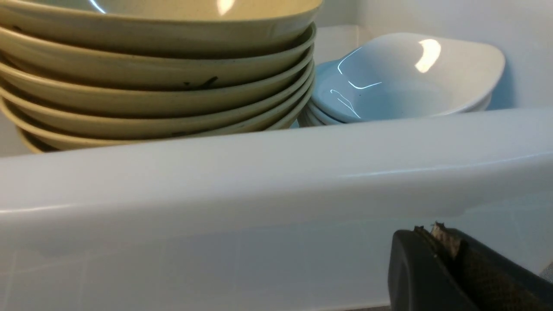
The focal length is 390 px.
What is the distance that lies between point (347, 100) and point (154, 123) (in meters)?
0.166

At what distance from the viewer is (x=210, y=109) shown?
0.219m

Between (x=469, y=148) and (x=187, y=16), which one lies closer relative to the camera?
(x=469, y=148)

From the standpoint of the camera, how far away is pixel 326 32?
59.7 cm

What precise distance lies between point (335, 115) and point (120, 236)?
7.63 inches

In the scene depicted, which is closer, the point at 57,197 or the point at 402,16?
the point at 57,197

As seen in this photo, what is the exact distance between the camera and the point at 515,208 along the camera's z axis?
0.424 ft

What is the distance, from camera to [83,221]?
0.375ft

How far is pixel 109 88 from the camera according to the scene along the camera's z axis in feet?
0.635

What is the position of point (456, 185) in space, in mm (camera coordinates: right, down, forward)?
(53, 8, 118)

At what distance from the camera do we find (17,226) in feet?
0.370

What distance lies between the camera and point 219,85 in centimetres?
21.5

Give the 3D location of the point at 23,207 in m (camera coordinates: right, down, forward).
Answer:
(-0.074, 0.014, 0.114)

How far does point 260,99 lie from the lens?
238mm

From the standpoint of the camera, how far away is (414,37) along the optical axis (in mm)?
347

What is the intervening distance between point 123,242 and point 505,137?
126mm

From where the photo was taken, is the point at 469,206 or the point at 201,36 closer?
the point at 469,206

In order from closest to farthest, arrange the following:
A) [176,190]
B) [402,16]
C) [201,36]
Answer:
[176,190]
[201,36]
[402,16]

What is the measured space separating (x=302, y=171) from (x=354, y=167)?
0.016 meters

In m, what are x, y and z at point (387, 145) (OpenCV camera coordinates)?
(0.036, -0.005, 0.127)

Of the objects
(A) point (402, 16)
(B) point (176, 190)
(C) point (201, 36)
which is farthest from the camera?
(A) point (402, 16)

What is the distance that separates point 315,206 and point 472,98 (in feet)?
0.636
